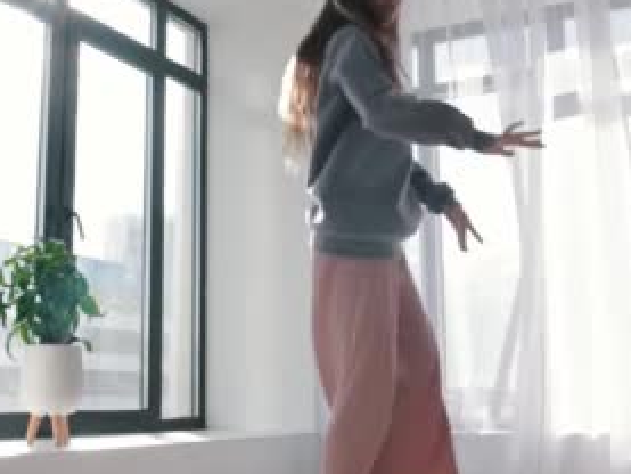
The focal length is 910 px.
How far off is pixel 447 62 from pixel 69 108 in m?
1.45

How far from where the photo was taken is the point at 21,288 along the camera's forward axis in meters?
2.53

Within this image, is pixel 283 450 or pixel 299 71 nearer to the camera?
pixel 299 71

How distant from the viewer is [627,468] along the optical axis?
2.99 metres

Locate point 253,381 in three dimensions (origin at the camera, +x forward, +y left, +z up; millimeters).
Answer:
(3823, 262, -614)

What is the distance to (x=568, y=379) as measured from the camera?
3.16 m

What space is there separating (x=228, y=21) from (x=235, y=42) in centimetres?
9

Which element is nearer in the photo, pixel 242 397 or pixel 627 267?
pixel 627 267

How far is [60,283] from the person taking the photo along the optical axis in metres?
2.52

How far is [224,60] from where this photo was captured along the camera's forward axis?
4082 mm

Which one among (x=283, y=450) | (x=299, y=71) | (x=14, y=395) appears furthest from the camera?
(x=283, y=450)

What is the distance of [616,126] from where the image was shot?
3249 mm

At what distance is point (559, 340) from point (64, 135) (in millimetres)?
1885

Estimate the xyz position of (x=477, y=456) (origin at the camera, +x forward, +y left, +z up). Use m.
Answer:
(3.30, -0.59, -0.80)

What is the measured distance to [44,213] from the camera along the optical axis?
3.08m

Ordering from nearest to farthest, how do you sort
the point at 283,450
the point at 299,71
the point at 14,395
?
the point at 299,71 → the point at 14,395 → the point at 283,450

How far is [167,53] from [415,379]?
2329 mm

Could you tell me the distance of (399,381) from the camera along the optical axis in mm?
1947

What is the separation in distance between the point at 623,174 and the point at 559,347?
2.12 feet

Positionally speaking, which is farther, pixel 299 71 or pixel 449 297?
pixel 449 297

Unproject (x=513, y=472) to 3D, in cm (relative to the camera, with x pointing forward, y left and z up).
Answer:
(312, -68, -81)

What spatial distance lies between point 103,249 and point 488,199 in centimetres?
146

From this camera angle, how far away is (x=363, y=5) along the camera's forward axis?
2010 millimetres
